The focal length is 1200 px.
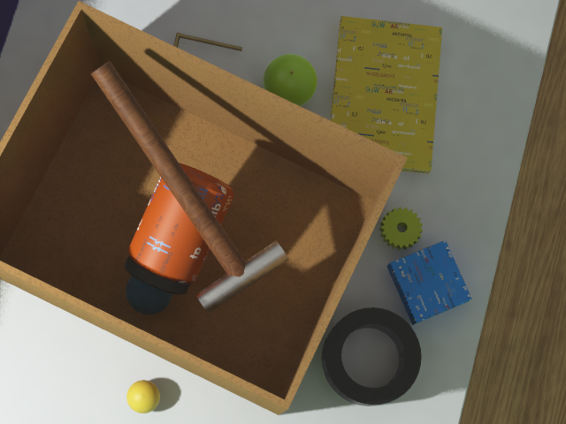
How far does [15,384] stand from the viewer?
1446 mm

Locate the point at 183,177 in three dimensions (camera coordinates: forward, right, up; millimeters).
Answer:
(1318, -110, 38)

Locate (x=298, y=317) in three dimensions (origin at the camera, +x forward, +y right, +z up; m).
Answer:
(1.475, 0.019, -0.130)

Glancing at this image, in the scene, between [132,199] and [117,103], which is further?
[132,199]

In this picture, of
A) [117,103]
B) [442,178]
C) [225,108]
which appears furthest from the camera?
[442,178]

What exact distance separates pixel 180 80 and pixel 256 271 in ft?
0.801

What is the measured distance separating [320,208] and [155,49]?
314mm

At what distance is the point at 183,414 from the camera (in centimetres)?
144.9

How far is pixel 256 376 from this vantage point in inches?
57.43

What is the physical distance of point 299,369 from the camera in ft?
4.091

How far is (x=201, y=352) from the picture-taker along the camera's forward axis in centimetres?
146.1

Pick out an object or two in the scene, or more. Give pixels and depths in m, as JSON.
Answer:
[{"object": "gear", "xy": [404, 221], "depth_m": 1.490}, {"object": "book", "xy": [389, 86], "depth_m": 1.528}]

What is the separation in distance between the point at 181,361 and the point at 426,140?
0.436 metres

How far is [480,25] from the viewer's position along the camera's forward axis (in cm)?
156.5

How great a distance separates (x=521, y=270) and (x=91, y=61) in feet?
3.350

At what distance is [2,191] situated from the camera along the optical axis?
1346mm

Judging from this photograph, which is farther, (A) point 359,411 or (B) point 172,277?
(A) point 359,411

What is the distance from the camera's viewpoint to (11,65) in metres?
1.523
